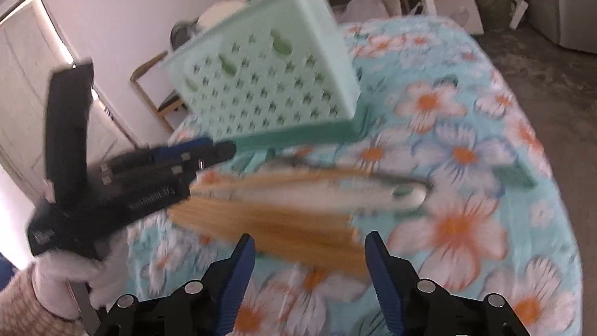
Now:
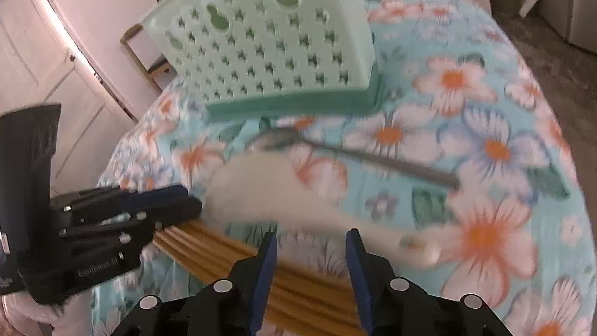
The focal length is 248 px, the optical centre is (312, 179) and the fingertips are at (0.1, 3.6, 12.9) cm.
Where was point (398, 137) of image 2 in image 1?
[380, 154]
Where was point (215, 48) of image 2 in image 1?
[226, 90]
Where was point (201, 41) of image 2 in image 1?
[214, 84]
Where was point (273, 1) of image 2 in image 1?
[272, 50]
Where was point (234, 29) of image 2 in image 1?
[242, 74]
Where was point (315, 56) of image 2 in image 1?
[309, 94]
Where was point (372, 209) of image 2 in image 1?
[360, 212]
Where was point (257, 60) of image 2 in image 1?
[261, 100]
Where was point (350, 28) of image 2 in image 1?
[333, 70]
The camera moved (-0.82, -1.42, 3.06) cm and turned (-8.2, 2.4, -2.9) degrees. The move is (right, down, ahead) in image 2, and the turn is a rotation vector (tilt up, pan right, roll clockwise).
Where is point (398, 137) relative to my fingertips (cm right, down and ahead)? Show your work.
Match in image 1: (380, 154)
Lens distortion: too large to triangulate
Depth by eye ≈ 13.7 cm
Right of the camera ≈ 5.0 cm
Down from the camera ≈ -2.4 cm
From the fingertips = (right, down, depth) − fingertips = (5.0, -2.4, 13.7) − (0.1, 3.6, 12.9) = (4.9, -6.0, 0.8) cm
Would closing now pinch that exact spot? no
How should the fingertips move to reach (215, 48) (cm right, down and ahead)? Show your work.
Match in image 1: (226, 90)
Lens distortion: too large to triangulate
Depth by eye ≈ 15.7 cm
Right of the camera ≈ -7.3 cm
Down from the camera ≈ -9.8 cm
From the fingertips = (right, down, depth) − fingertips = (-7.3, -9.8, 15.7) − (0.1, 3.6, 12.9) = (-7.4, -13.4, 2.8) cm
Would closing now pinch that exact spot? no
